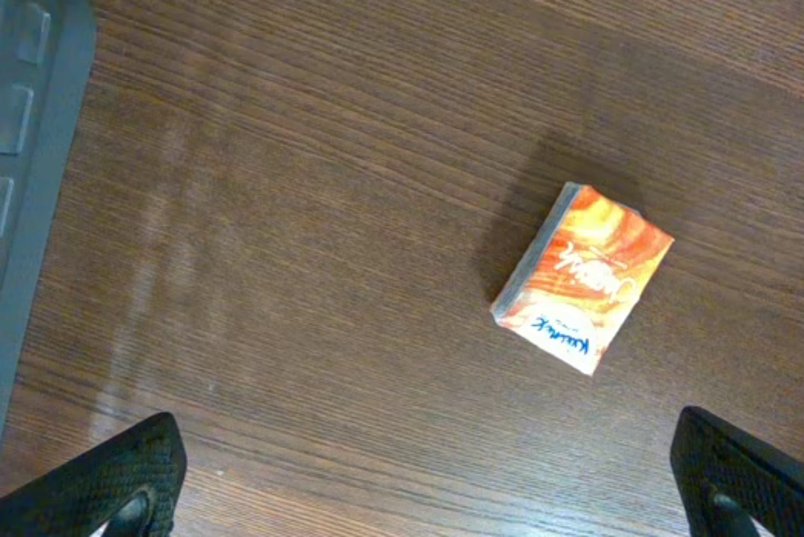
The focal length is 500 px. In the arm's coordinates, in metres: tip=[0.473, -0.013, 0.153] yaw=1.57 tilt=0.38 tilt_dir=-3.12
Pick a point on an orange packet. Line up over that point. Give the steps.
Orange packet: at (569, 297)
Where the gripper would land: (431, 303)
Offset right in the picture: about 0.061 m
Offset up in the picture: about 0.009 m
Picture right, in the arm's axes = (cos(yaw), sin(yaw)) = (cos(1.57), sin(1.57)) = (0.001, 1.000)
Picture up, in the arm's axes = (-sin(yaw), cos(yaw)) = (-1.000, 0.001)
Move = offset right * picture right + offset up * picture up = 0.061 * (0.001, 1.000) + 0.009 * (-1.000, 0.001) = (-0.009, 0.061) m
New position = tip + move = (0.473, -0.013) + (-0.009, 0.061) = (0.464, 0.048) m
Distance to move = sqrt((-0.009)^2 + 0.061^2) = 0.062 m
Lined up already (within 0.02 m)? 0.062 >= 0.02, so no
